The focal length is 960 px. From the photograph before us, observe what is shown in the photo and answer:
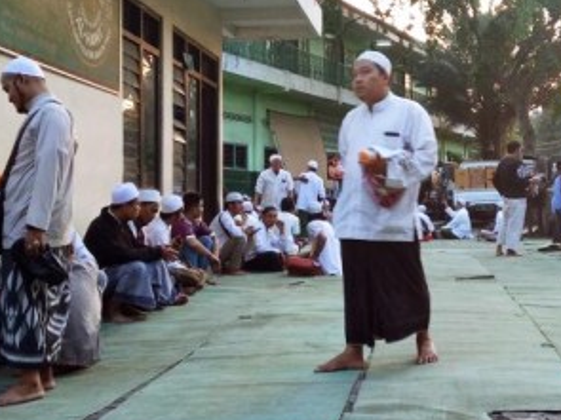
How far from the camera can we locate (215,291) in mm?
8931

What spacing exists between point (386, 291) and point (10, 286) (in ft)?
5.84

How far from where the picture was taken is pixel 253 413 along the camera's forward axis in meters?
3.83

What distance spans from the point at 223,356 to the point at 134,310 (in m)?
2.11

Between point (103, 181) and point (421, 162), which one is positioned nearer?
point (421, 162)

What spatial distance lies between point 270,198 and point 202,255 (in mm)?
4174

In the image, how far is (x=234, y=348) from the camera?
551cm

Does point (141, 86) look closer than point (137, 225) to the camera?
No

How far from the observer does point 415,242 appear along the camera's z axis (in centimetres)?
479

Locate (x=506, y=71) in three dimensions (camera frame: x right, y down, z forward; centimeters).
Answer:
(713, -437, 2963)

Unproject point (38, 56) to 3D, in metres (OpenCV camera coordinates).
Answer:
(-1.75, -1.12, 7.06)

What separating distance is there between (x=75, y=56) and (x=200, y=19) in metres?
4.70

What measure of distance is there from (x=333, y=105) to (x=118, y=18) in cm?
2218

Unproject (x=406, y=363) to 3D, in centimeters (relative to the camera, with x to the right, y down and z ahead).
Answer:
(62, 76, 473)

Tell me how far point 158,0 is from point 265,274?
3.23 meters

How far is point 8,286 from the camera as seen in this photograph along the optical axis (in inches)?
179

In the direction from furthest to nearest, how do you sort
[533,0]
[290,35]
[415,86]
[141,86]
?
[415,86]
[533,0]
[290,35]
[141,86]

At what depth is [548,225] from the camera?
60.1 ft

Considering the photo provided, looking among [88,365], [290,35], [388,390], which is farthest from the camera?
[290,35]

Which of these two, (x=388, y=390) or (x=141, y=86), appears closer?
(x=388, y=390)

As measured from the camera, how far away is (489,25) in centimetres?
2761

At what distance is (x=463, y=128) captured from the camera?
39621 millimetres

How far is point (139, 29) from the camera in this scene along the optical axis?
990 centimetres
